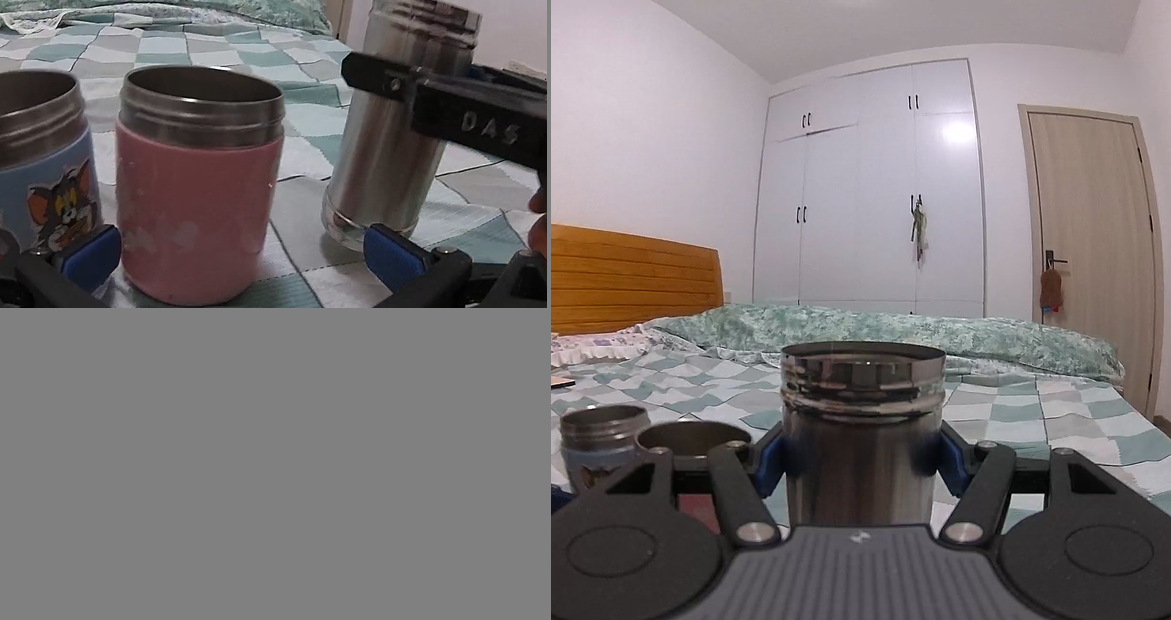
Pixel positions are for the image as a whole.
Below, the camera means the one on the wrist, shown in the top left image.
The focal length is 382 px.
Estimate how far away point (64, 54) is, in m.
0.603
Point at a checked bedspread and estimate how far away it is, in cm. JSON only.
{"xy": [194, 48], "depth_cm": 75.0}
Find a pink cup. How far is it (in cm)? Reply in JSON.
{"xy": [196, 186], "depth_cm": 15.2}
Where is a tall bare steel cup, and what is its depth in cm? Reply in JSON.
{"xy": [397, 120], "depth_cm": 17.1}
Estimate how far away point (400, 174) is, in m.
0.179
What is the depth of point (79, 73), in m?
0.516
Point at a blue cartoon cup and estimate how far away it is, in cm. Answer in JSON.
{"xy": [12, 166], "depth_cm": 11.6}
